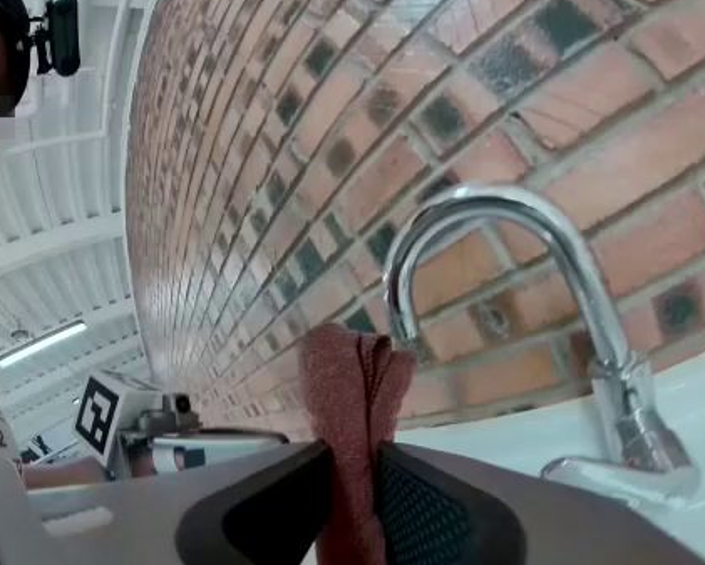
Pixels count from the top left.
1. Is the spot at pixel 416,250 more distant from the camera than 30 cm?
No.
2. Of the two, the spot at pixel 476,321 and the spot at pixel 322,129, which one is farther back?
The spot at pixel 322,129.
3. How far away from the viewer does the spot at pixel 146,161 sit?
85.0 cm.
4. Estimate the distance that separates the spot at pixel 312,270 and the spot at pixel 498,166.
26.9 cm.
5. How far is the spot at pixel 498,166 from where the picture was taken?
19.6 cm.
